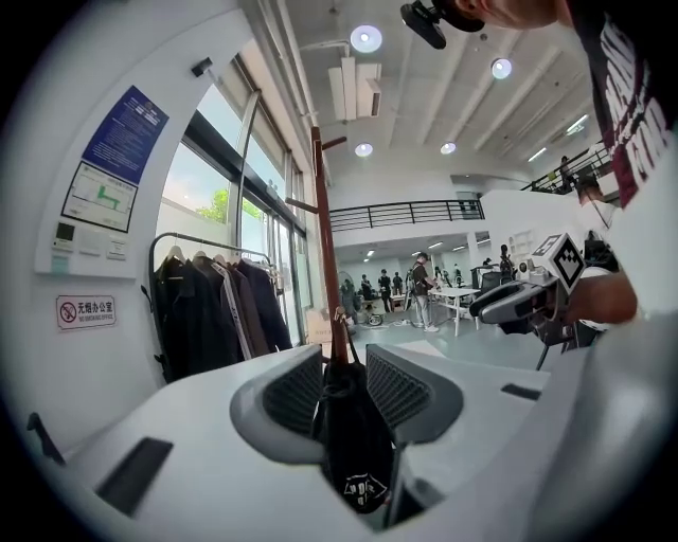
The distance from the surface at (396, 300) to the surface at (281, 157) is 17.5 feet.
Looking through the camera, the surface at (403, 177) is about 16.6 feet away.
The direct distance between the surface at (488, 246) and the surface at (324, 306) works out to 21.0 feet.
The camera sees the surface at (370, 133) at a depth of 13.7 feet.
The depth of the surface at (396, 300) is 17.0 feet.
The distance between the lens and the surface at (324, 306) is 13.0 feet.
Between the surface at (281, 157) and the surface at (252, 347), the one that comes first in depth is the surface at (252, 347).
